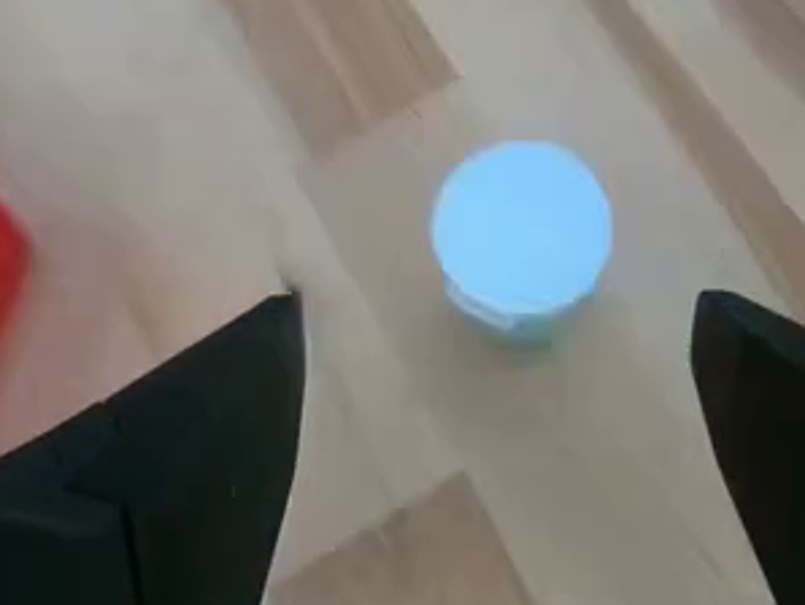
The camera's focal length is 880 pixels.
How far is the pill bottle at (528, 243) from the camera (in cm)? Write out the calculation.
Actual span ~ 2.7 cm
Opposite edges: (455, 170), (584, 299)
Span in pixels = sqrt((584 - 455)**2 + (299 - 170)**2) = 182 px
Distance from the camera = focal length * actual span / span in pixels = 880 * 2.7 / 182 = 13.1 cm
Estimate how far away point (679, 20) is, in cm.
20.0
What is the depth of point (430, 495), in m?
0.18
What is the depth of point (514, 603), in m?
0.17
